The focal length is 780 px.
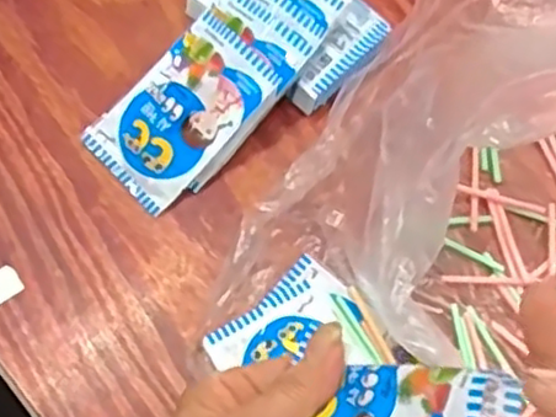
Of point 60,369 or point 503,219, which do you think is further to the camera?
point 503,219

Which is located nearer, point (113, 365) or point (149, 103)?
point (113, 365)

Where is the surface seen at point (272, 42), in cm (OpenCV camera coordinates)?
(-0.3, -9.3, 44.4)

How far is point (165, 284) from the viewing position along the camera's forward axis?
1.373 ft

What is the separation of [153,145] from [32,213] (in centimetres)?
7.7

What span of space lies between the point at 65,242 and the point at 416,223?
0.187m

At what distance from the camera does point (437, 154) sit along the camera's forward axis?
1.191ft

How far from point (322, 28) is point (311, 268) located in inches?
5.35

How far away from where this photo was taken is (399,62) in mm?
436

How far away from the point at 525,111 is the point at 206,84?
0.169 m

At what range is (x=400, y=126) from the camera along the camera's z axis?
1.267 ft

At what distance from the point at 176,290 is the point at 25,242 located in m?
0.088

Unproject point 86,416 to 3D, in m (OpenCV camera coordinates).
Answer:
(-0.097, 0.106, 0.387)

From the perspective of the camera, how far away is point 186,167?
436 millimetres

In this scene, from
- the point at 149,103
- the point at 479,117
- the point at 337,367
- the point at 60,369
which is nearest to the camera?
the point at 337,367

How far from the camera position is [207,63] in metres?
0.433

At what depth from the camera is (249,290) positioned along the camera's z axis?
0.416m

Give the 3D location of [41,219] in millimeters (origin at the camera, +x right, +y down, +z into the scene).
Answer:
(-131, 6, 424)

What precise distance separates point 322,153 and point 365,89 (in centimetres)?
4.7

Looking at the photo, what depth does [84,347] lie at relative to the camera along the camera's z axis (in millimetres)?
398

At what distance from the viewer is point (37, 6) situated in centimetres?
48.5

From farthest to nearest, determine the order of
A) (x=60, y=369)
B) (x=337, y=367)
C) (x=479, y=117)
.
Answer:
1. (x=60, y=369)
2. (x=479, y=117)
3. (x=337, y=367)
